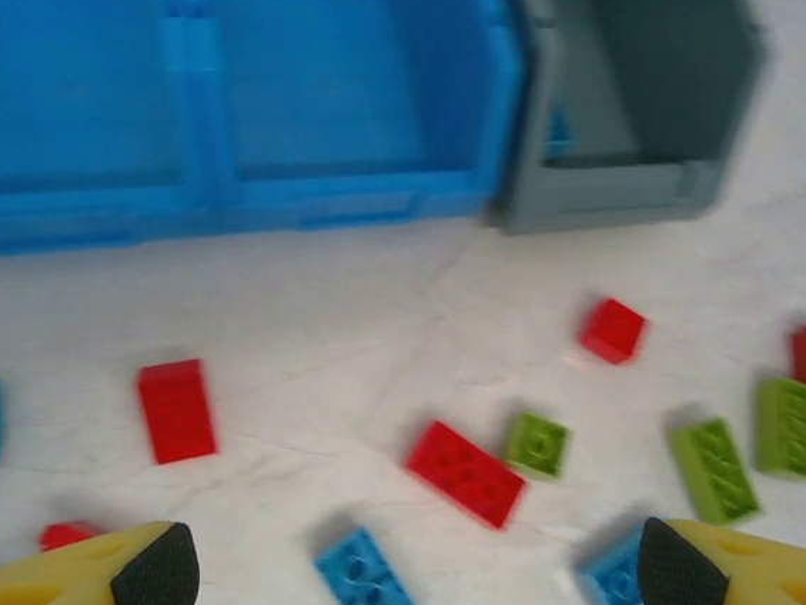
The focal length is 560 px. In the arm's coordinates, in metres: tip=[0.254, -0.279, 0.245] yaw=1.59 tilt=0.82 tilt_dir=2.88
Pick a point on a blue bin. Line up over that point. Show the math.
Blue bin: pixel (130, 119)
Spot straight below the gripper: (298, 533)
Offset right in the image ~ -0.113 m
Offset up in the image ~ 0.236 m
Image right, in the arm's axes = (cos(yaw), sin(yaw)) = (cos(1.59), sin(1.59)) = (-0.019, 1.000)
Image up, in the arm's axes = (-sin(yaw), cos(yaw)) = (-1.000, -0.019)
Move = offset right * image right + offset up * image up = -0.113 * (-0.019, 1.000) + 0.236 * (-1.000, -0.019) = (-0.234, -0.117) m
Target = tip + move = (0.254, -0.279) + (-0.234, -0.117) = (0.020, -0.396) m
Length of the move = sqrt((-0.234)**2 + (-0.117)**2) = 0.262 m
Lined up to begin with (within 0.02 m)? 0.262 >= 0.02, so no
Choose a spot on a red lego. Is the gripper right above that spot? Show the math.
Red lego: pixel (447, 461)
Spot straight below the gripper: (298, 533)
Offset right in the image ~ 0.077 m
Offset up in the image ~ 0.038 m
Image right, in the arm's axes = (cos(yaw), sin(yaw)) = (cos(1.59), sin(1.59)) = (-0.019, 1.000)
Image up, in the arm's axes = (-sin(yaw), cos(yaw)) = (-1.000, -0.019)
Move = offset right * image right + offset up * image up = 0.077 * (-0.019, 1.000) + 0.038 * (-1.000, -0.019) = (-0.039, 0.076) m
Target = tip + move = (0.254, -0.279) + (-0.039, 0.076) = (0.215, -0.203) m
Length of the move = sqrt((-0.039)**2 + 0.076**2) = 0.085 m
Lined up (within 0.02 m)? 0.085 >= 0.02, so no
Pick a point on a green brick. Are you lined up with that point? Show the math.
Green brick: pixel (713, 473)
Spot straight below the gripper: (298, 533)
Offset right in the image ~ 0.255 m
Offset up in the image ~ 0.033 m
Image right, in the arm's axes = (cos(yaw), sin(yaw)) = (cos(1.59), sin(1.59)) = (-0.019, 1.000)
Image up, in the arm's axes = (-sin(yaw), cos(yaw)) = (-1.000, -0.019)
Move = offset right * image right + offset up * image up = 0.255 * (-0.019, 1.000) + 0.033 * (-1.000, -0.019) = (-0.038, 0.254) m
Target = tip + move = (0.254, -0.279) + (-0.038, 0.254) = (0.216, -0.025) m
Length of the move = sqrt((-0.038)**2 + 0.254**2) = 0.257 m
Lined up (within 0.02 m)? 0.257 >= 0.02, so no
